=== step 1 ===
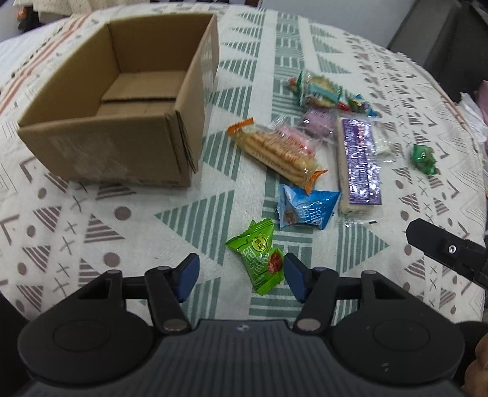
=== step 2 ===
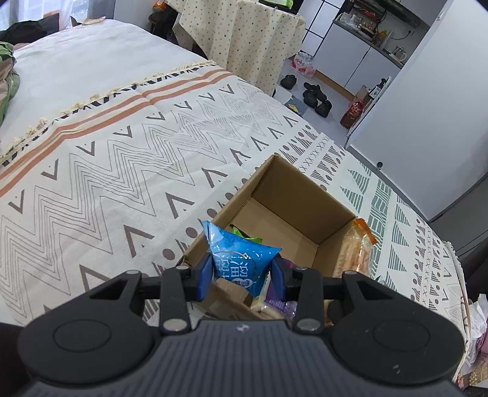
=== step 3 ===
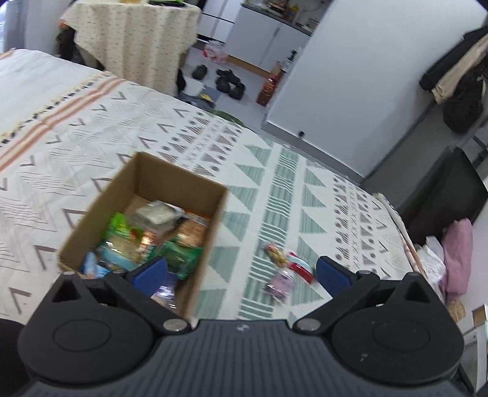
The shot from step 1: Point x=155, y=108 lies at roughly 24.6 centimeters from the camera.
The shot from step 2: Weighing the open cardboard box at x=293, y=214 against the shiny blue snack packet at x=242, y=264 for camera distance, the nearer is the shiny blue snack packet.
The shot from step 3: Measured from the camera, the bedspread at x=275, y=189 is 52.4 centimeters away.
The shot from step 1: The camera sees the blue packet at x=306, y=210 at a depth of 19.5 centimeters.
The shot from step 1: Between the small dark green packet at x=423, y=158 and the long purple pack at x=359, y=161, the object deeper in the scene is the small dark green packet.
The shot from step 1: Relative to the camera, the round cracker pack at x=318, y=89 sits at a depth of 25.6 centimeters.
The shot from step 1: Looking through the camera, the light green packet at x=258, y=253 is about 17.6 centimeters away.
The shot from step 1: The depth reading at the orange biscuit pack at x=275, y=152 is 21.1 centimeters.
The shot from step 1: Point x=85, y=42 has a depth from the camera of 16.4 centimeters.
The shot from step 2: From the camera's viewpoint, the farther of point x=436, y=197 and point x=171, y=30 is point x=436, y=197.
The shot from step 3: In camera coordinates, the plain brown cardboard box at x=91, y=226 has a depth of 22.9 centimeters.
